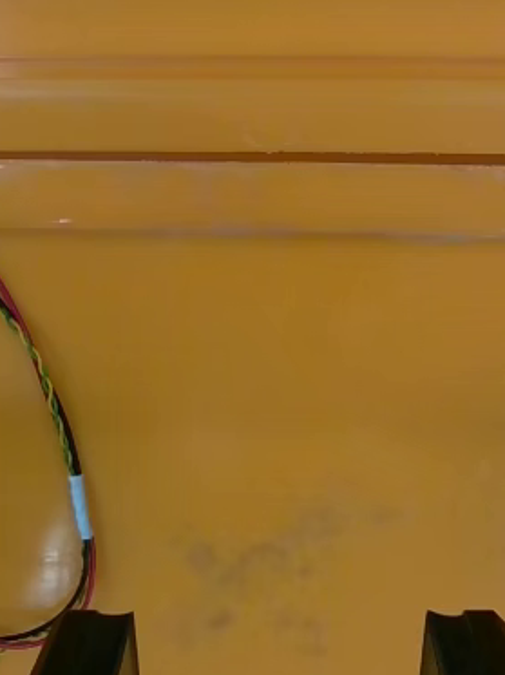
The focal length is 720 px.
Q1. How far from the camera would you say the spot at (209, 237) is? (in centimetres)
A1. Roughly 22.0 cm from the viewpoint.

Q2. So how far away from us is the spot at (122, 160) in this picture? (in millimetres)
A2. The spot at (122, 160) sits about 150 mm away.

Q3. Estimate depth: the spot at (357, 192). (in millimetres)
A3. 148 mm.

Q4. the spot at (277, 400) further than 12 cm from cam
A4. Yes.

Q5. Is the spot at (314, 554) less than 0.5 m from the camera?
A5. Yes.

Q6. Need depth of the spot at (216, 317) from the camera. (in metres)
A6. Roughly 0.229 m from the viewpoint.

